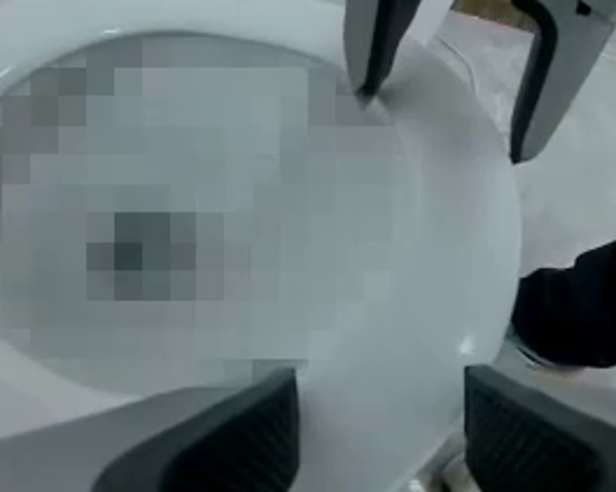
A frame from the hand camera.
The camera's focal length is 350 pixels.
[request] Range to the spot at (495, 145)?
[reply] The camera sees the spot at (495, 145) at a depth of 18.2cm.
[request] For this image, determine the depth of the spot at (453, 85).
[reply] The camera depth at the spot at (453, 85) is 20.2cm.
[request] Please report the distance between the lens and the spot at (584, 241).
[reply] The camera sees the spot at (584, 241) at a depth of 58.1cm.
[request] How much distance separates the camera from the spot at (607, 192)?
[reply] The camera depth at the spot at (607, 192) is 63.2cm.
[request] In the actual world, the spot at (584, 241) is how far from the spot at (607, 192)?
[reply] From the spot at (584, 241) to the spot at (607, 192) it is 18.8cm.
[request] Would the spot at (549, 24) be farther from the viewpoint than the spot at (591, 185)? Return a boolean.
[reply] False
